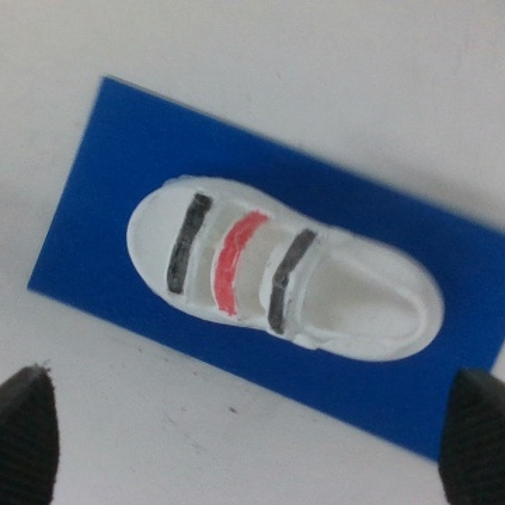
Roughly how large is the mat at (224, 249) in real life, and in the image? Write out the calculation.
True size ≈ 19.0 cm
Endpoints: (66, 186), (496, 357)
Size in pixels = √((496 − 66)² + (357 − 186)²) = 463 px
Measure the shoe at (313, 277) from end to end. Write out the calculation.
True size ≈ 12.8 cm
Endpoints: (129, 224), (441, 314)
Size in pixels = √((441 − 129)² + (314 − 224)²) = 325 px
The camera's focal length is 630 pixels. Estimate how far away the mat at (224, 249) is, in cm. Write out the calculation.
Depth = focal length × true size ÷ size in pixels = 630 × 19.0 ÷ 463 = 25.9 cm
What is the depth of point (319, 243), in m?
0.227
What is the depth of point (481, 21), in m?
0.250
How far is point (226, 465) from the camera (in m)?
0.269
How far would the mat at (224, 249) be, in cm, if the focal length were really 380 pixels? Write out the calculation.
Depth = focal length × true size ÷ size in pixels = 380 × 19.0 ÷ 463 = 15.6 cm
